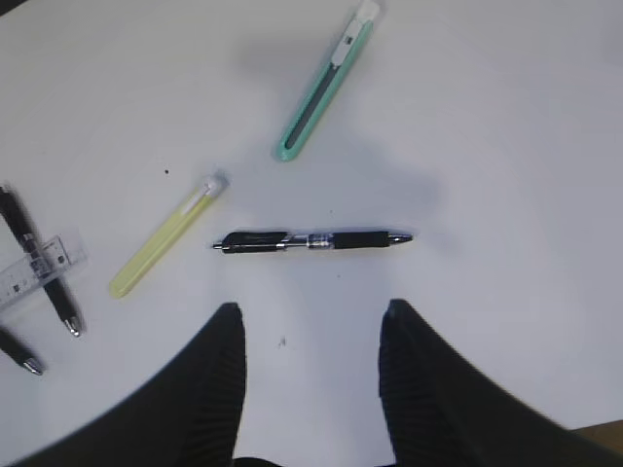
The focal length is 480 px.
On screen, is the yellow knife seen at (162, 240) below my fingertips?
no
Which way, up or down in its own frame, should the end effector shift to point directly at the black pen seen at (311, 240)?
down
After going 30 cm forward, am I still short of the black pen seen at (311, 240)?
no
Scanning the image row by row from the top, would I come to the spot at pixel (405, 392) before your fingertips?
no
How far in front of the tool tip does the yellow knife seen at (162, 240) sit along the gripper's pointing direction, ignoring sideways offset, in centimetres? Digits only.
23
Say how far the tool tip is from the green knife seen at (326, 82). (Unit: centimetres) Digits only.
25
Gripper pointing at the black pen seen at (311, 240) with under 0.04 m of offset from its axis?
no
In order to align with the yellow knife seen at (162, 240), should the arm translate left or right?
left
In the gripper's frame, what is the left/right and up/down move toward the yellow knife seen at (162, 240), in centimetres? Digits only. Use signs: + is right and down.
-11, 10
